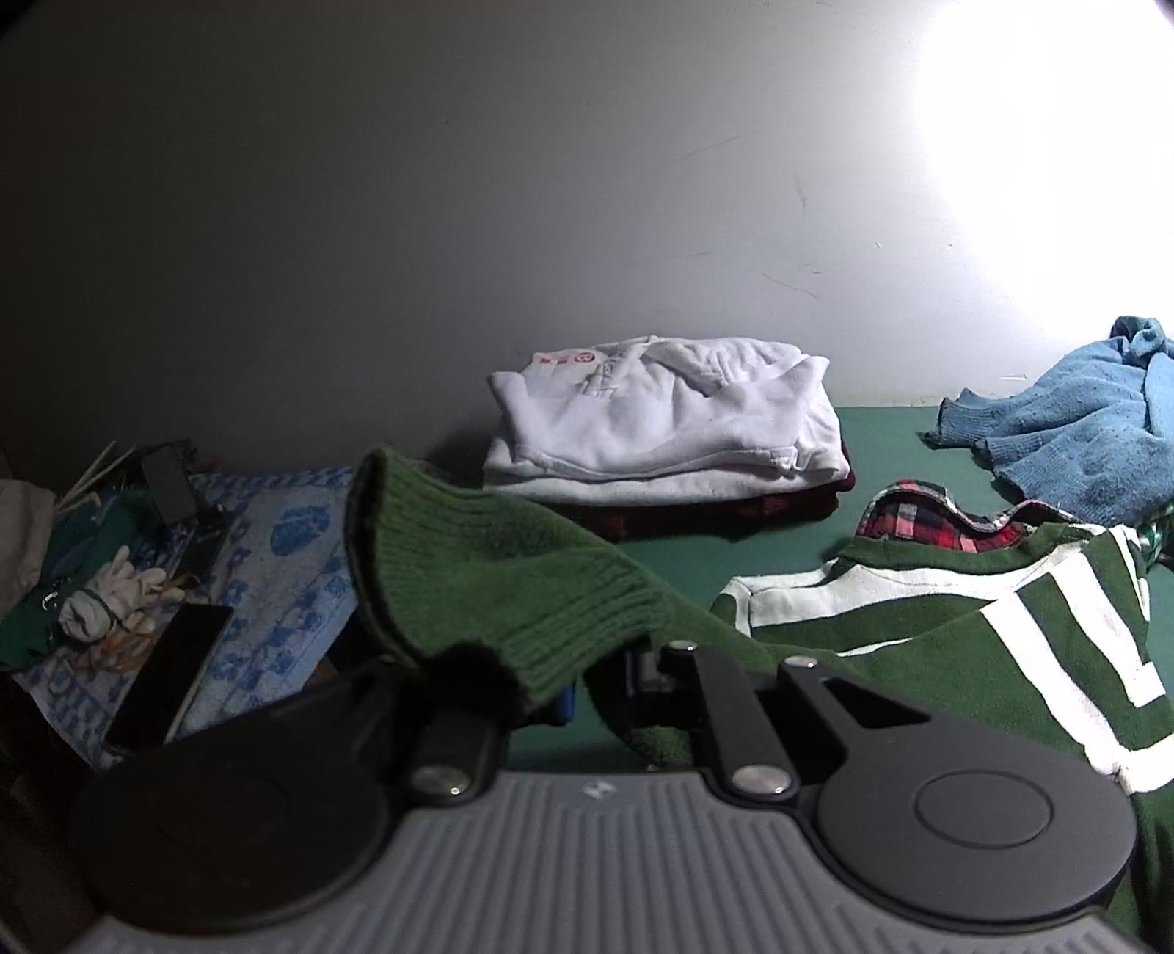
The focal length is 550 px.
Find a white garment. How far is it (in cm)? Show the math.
Position in the image: (654, 405)
Opposite edges: (502, 412), (811, 403)
Size in the image = √((811 − 502)² + (412 − 403)²) = 309 px
True size ≈ 22.5 cm
Distance = focal length × true size ÷ size in the image = 550 × 22.5 ÷ 309 = 40.0 cm
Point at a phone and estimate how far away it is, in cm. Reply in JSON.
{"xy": [161, 693], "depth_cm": 30.4}
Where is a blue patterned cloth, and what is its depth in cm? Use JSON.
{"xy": [283, 577], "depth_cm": 42.4}
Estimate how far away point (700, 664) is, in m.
0.095
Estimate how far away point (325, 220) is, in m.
0.494
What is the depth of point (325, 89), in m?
0.407
